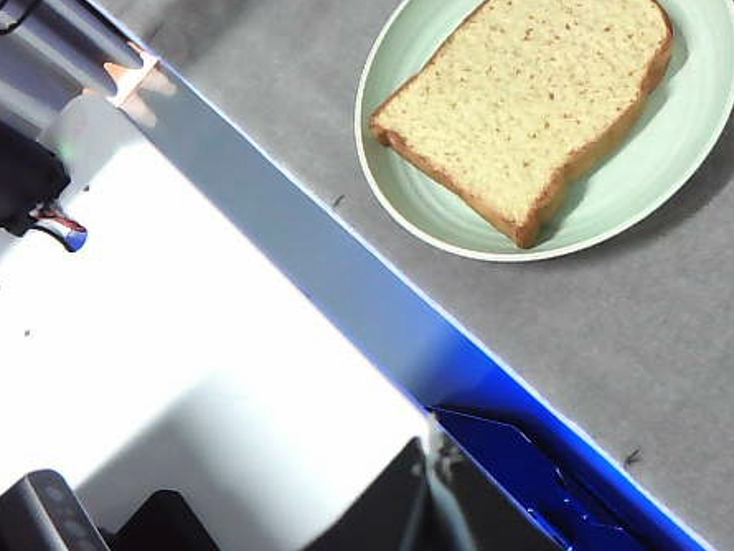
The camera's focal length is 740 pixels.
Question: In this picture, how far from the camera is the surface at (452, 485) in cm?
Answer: Approximately 10.5 cm.

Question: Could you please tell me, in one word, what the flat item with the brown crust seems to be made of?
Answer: Bread

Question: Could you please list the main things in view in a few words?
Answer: Bread slice, pale green plate, blue-edged bin, grey surface, dark gripper parts

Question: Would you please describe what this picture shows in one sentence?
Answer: A slice of bread sits on a pale green plate on a grey surface, beside a blue-edged bin with a bright white interior and some dark equipment at the edges of the view.

